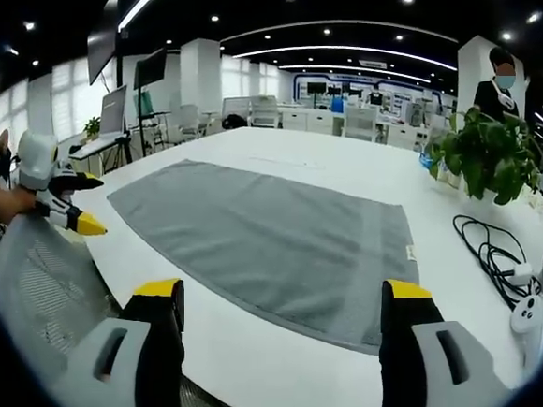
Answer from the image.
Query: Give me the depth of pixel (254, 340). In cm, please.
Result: 16.8 centimetres
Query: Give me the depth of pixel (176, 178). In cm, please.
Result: 53.2 centimetres
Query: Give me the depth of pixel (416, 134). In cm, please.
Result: 208.3 centimetres
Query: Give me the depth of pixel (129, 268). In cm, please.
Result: 23.7 centimetres
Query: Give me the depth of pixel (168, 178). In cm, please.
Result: 53.2 centimetres
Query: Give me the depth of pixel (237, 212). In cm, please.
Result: 37.4 centimetres
